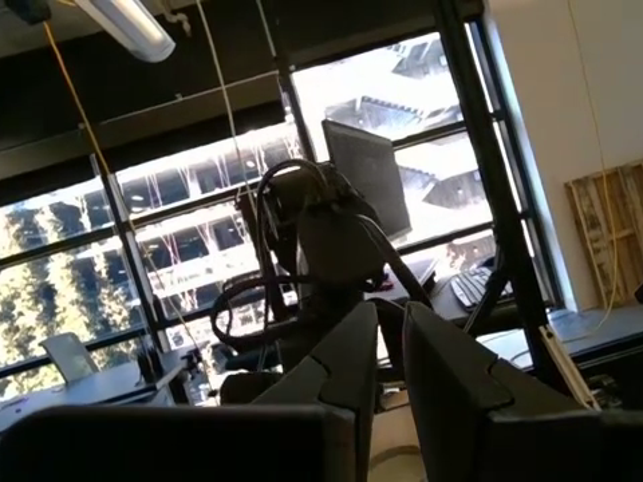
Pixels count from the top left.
- Estimate how far from the lens the spot at pixel (146, 202) is. (in m) Roughly is fine.
- approx. 3.5 metres
- Tell me how far it is between the spot at pixel (505, 66) and the spot at pixel (27, 305). (in m) Roughly is fine.
- approx. 4.2 metres
- Estimate the camera's range to the spot at pixel (505, 66). (in m) Roughly is fine.
- approx. 3.3 metres
- Taking depth into account, what's the distance between the spot at pixel (146, 202) and the spot at pixel (217, 257)? (in m) Roughly is fine.
- approx. 0.7 metres
- how far away is the spot at pixel (27, 305) from the camera in this shot
(in m) Roughly is fine.
- approx. 3.5 metres
- Tell me the distance between the camera and the spot at pixel (217, 257). (in m) Roughly is fine.
- approx. 3.5 metres
- How much distance lies between the spot at pixel (367, 118) and the spot at pixel (168, 311), point to point? (in m) Roughly is fine.
- approx. 2.2 metres
- How far away from the viewer does the spot at pixel (367, 118) sit? (in m) Roughly is fine.
- approx. 3.5 metres
